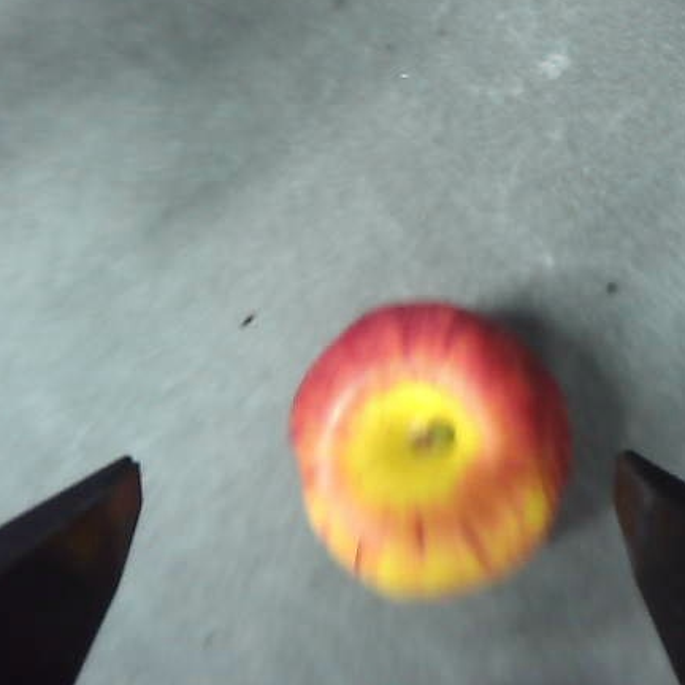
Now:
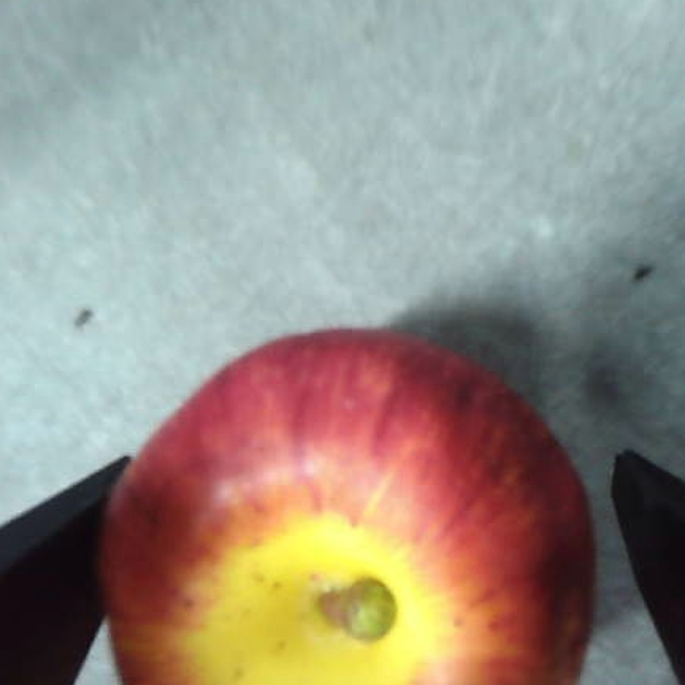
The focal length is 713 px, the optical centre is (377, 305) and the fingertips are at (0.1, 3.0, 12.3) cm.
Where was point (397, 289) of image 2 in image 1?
[454, 300]
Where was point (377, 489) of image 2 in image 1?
[445, 367]
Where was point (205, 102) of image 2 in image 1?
[331, 183]
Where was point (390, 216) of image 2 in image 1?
[450, 254]
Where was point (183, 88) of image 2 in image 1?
[317, 174]
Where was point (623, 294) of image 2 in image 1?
[599, 301]
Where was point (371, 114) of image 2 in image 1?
[438, 190]
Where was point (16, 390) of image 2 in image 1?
[201, 368]
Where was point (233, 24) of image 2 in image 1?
[351, 135]
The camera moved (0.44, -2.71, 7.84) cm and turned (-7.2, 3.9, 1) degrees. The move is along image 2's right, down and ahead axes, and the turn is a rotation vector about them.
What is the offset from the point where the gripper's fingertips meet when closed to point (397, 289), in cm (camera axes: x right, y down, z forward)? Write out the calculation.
Same point in image 1: (454, 300)
Lens distortion: small
With the camera's turn undone = (454, 300) rotated by (7.2, -3.9, -1) degrees = (405, 209)
Parallax in y = 209 - 289 = -80 px
Pixels from centre = 209 - 305 = -96 px
Depth = (focal length × move down - pixels from centre × move ahead) / parallax = (713 × (-2.71) - (-96) × 7.84) / (-80) = (-1932.23 - (-752.64)) / (-80) = -1179.59 / (-80) = 14.7 cm
Right of the camera = (x - centre x) × depth / focal length = (397 - 377) × 14.7 / 713 = 0.4 cm
Down from the camera = (y - centre y) × depth / focal length = (289 - 305) × 14.7 / 713 = -0.3 cm
From the fingertips = (right, down, depth) - fingertips = (0.4, -0.3, 14.7) - (0.1, 3.0, 12.3) = (0.3, -3.3, 2.4) cm
Between the fingers? no
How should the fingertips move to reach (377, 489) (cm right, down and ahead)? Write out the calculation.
Same point in image 1: (445, 367)
Lens distortion: small
With the camera's turn undone = (445, 367) rotated by (7.2, -3.9, -1) degrees = (396, 276)
Parallax in y = 276 - 489 = -213 px
Pixels from centre = 276 - 305 = -29 px
Depth = (focal length × move down - pixels from centre × move ahead) / parallax = (713 × (-2.71) - (-29) × 7.84) / (-213) = (-1932.23 - (-227.36)) / (-213) = -1704.87 / (-213) = 8.0 cm
Right of the camera = (x - centre x) × depth / focal length = (377 - 377) × 8.0 / 713 = 0.0 cm
Down from the camera = (y - centre y) × depth / focal length = (489 - 305) × 8.0 / 713 = 2.1 cm
From the fingertips = (right, down, depth) - fingertips = (0.0, 2.1, 8.0) - (0.1, 3.0, 12.3) = (-0.1, -0.9, -4.3) cm
Between the fingers? no
